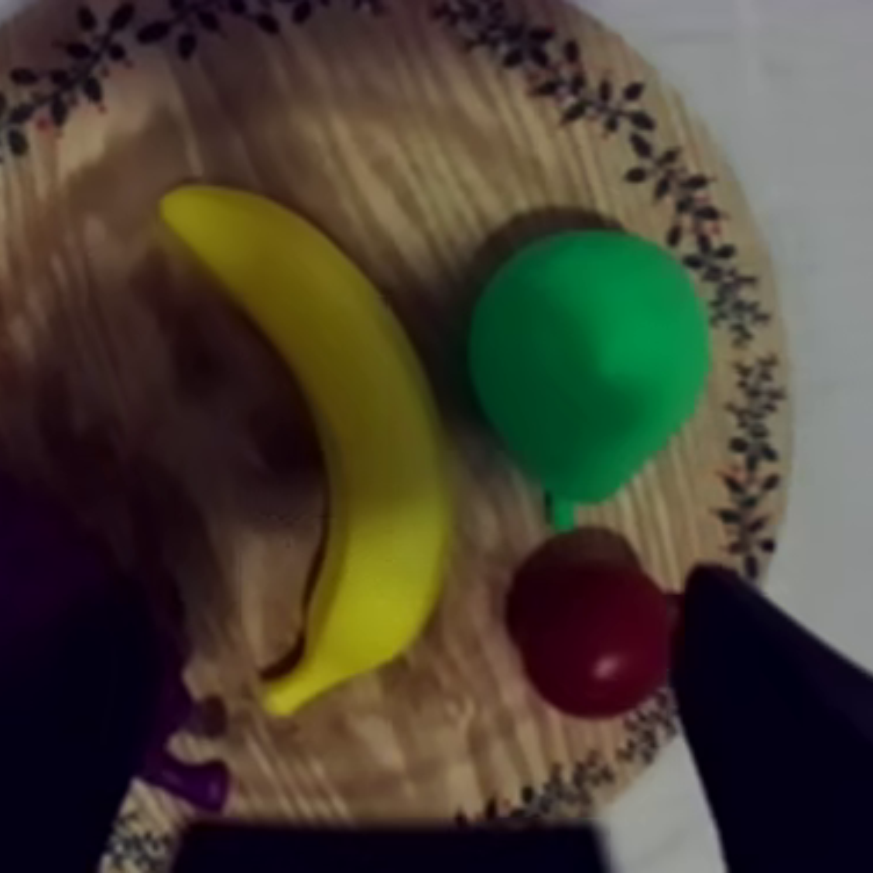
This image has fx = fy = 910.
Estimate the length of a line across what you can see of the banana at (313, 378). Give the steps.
Actual span ≈ 12.5 cm
Opposite edges: (277, 205), (373, 666)
Span in pixels = √((373 − 277)² + (666 − 205)²) = 471 px
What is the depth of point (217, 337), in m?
0.238
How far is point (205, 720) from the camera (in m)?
0.255
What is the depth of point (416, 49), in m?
0.235
